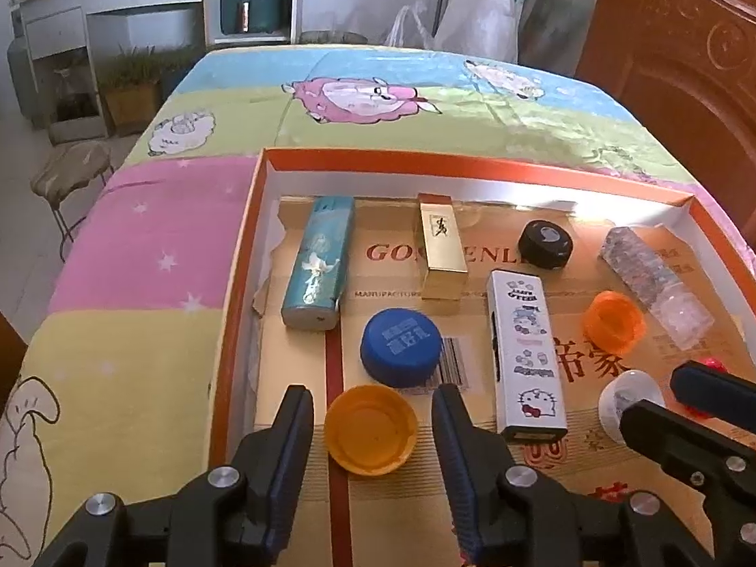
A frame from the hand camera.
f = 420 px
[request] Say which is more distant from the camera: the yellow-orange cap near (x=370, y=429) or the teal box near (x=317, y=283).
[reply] the teal box
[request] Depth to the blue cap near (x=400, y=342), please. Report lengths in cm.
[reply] 15 cm
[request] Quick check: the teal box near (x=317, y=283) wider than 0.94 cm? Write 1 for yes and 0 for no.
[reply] 1
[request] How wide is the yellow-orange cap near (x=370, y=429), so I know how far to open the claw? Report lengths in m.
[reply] 0.03 m
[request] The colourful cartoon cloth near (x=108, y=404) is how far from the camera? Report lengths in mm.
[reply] 136 mm
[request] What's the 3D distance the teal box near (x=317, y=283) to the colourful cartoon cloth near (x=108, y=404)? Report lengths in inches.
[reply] 4 in
